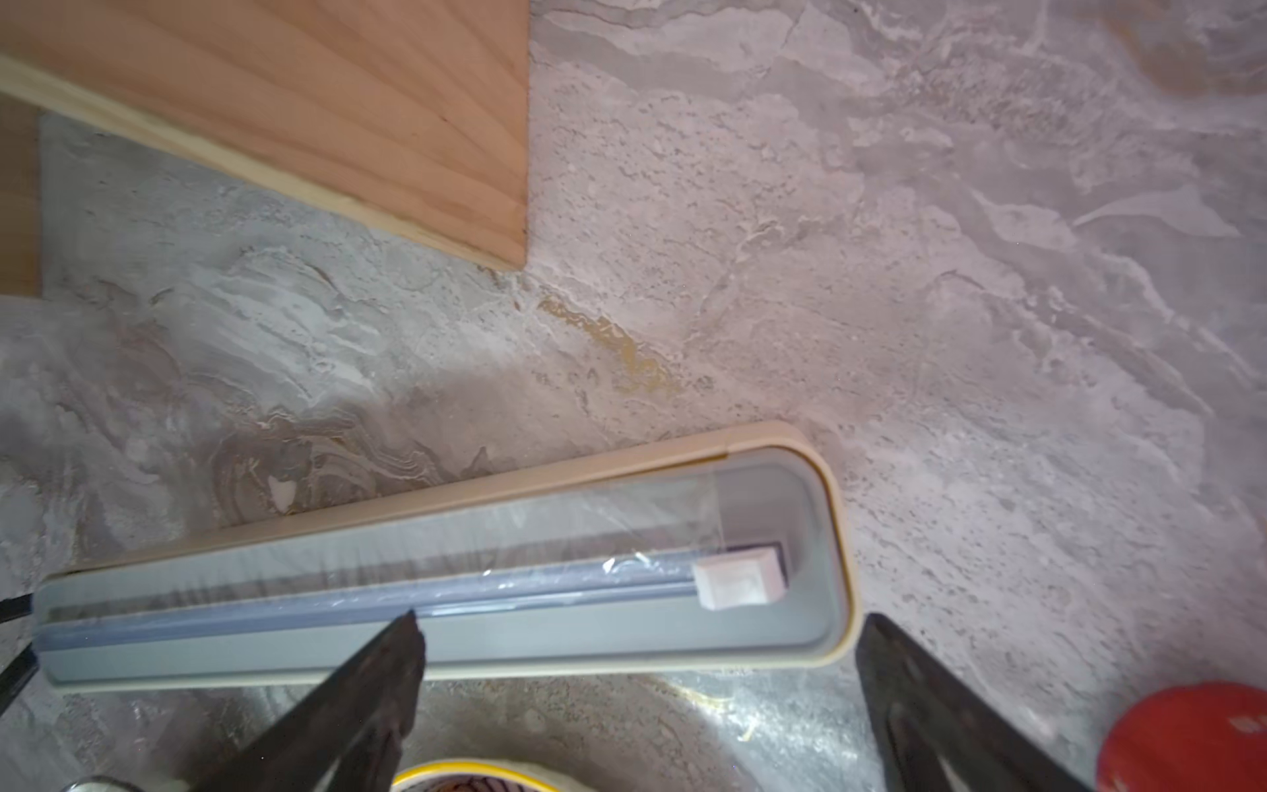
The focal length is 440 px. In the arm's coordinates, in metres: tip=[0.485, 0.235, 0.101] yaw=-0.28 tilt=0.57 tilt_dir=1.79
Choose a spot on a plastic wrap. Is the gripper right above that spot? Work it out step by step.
Plastic wrap: pixel (600, 542)
Spot straight below the gripper: (664, 593)
Error right in the picture ~ -0.018 m
Error up in the picture ~ 0.011 m
Picture right, in the arm's axes = (cos(yaw), sin(yaw)) = (cos(-0.28), sin(-0.28)) = (0.961, -0.276)
Picture up, in the arm's axes = (-sin(yaw), cos(yaw)) = (0.276, 0.961)
Move = error right * picture right + error up * picture up = -0.018 * (0.961, -0.276) + 0.011 * (0.276, 0.961) = (-0.014, 0.016) m
Target = tip + move = (0.485, 0.235) + (-0.014, 0.016) = (0.471, 0.251) m
Distance to move = sqrt((-0.014)**2 + 0.016**2) = 0.021 m
Lined up (within 0.02 m)? 0.021 >= 0.02, so no
